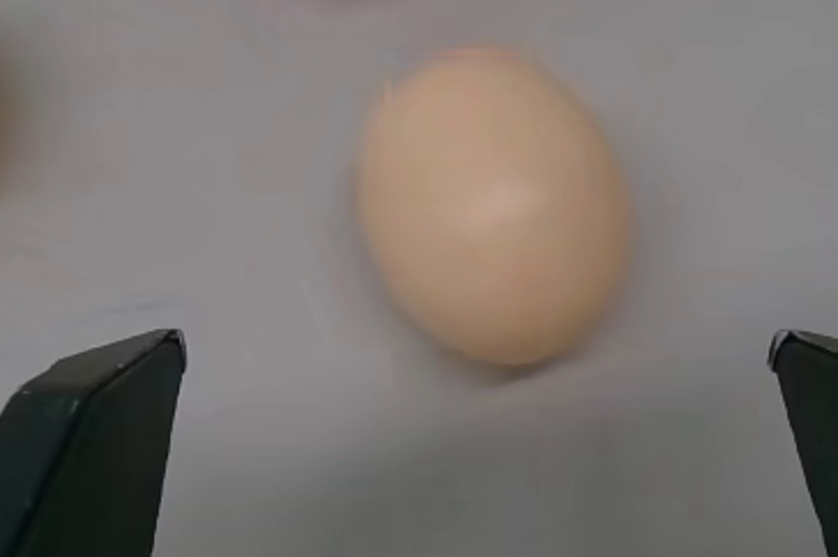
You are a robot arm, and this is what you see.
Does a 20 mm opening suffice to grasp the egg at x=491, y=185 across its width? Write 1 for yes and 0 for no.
0
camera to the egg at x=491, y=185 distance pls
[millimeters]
122 mm
